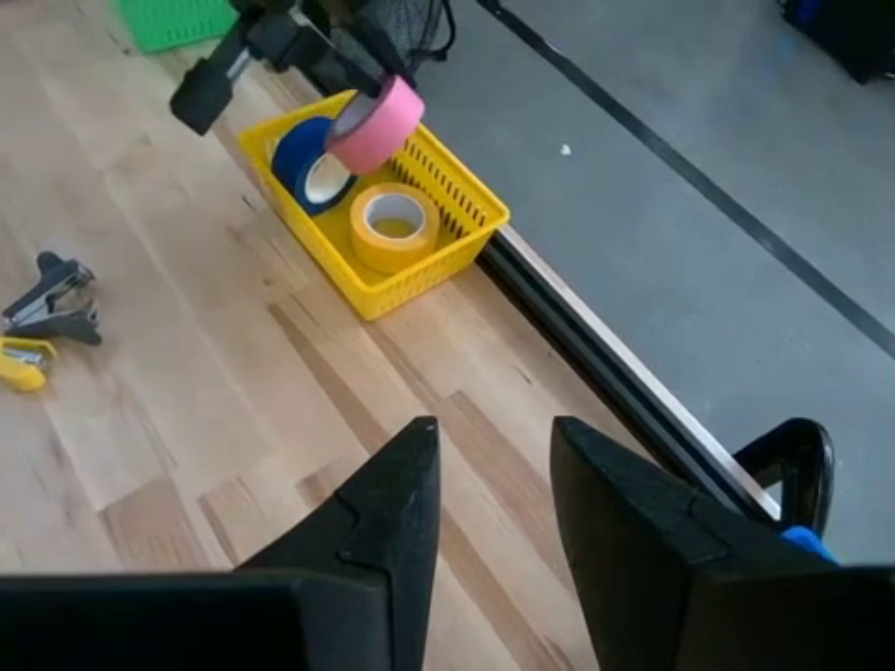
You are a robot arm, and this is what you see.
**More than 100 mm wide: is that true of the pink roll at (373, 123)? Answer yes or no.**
No

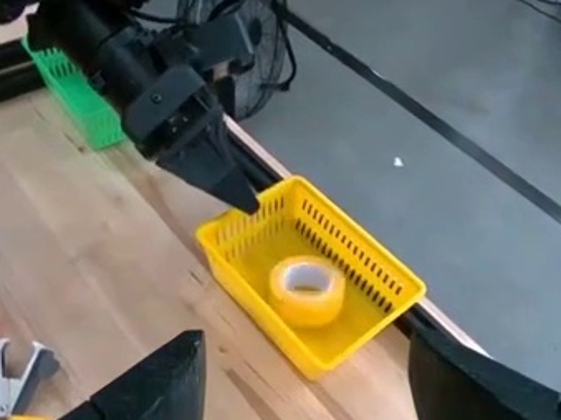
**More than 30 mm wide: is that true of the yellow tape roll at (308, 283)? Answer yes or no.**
Yes

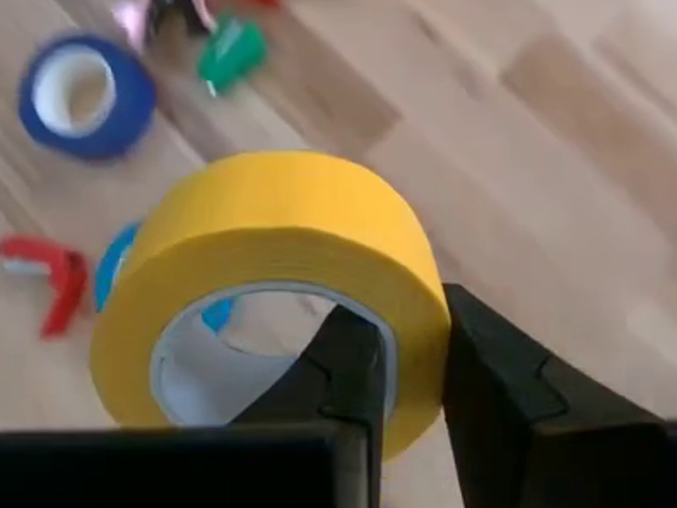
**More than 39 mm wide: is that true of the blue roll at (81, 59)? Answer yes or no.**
Yes

